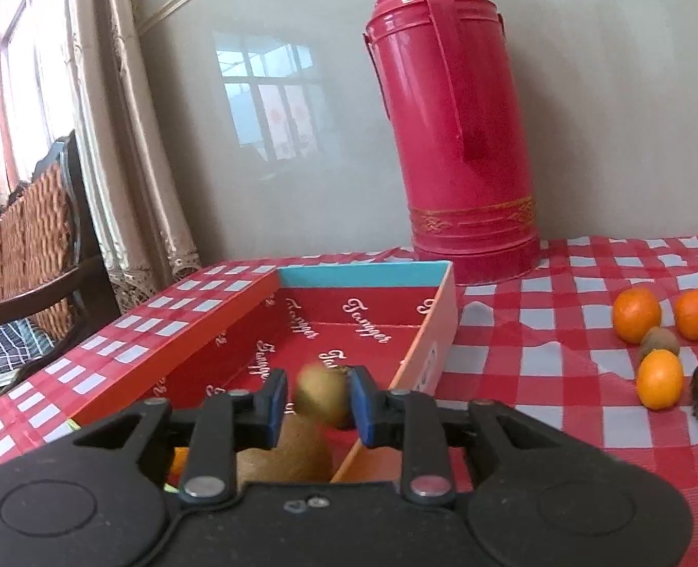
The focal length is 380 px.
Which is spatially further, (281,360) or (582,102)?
(582,102)

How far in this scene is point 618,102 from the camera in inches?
13.77

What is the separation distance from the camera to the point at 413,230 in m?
0.42

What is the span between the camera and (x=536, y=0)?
1.116ft

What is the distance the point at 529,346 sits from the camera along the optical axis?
0.842 feet

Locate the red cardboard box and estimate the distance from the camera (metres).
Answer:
(246,318), 0.317 metres

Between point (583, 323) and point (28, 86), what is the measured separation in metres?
1.94

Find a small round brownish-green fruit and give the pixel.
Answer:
(321, 395)

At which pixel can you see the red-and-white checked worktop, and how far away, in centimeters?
(561,349), 24.2 centimeters

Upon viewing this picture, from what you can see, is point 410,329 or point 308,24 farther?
point 308,24

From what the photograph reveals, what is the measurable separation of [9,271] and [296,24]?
4.703 feet

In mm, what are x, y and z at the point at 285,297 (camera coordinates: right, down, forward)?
(-60, 13, 365)

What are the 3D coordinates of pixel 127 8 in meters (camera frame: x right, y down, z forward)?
(-0.422, -0.549, 0.513)

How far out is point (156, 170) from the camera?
0.63 m

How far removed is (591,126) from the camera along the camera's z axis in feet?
1.25

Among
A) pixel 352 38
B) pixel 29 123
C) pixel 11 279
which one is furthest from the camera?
pixel 29 123

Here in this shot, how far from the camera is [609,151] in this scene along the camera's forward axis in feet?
1.25

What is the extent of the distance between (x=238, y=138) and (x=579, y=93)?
0.54 metres

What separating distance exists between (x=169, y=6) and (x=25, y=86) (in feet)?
3.92

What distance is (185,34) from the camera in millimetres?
569
